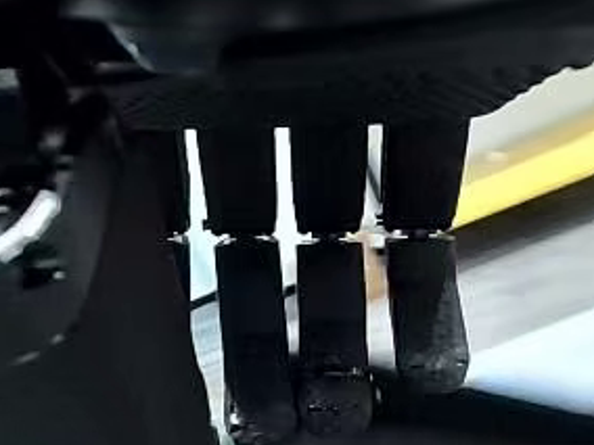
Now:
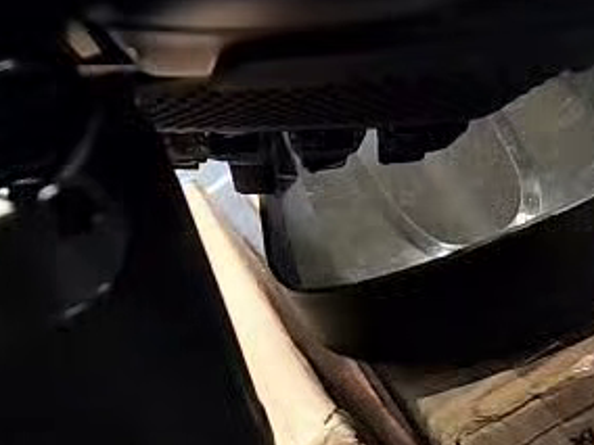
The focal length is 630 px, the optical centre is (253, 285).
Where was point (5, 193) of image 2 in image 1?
moved
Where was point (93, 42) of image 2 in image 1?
on the gripper
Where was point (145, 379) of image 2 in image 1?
moved
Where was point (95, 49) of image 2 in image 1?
on the gripper
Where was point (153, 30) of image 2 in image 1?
on the gripper
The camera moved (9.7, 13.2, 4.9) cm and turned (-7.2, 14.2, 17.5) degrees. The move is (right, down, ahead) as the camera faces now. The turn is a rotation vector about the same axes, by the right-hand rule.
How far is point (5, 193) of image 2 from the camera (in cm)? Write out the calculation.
Match in image 1: it moved, so can't triangulate
Estimated depth ≈ 6.3 cm
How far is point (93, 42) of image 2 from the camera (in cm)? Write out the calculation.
Match in image 1: it moves with the camera, so can't triangulate
Estimated depth ≈ 6.0 cm
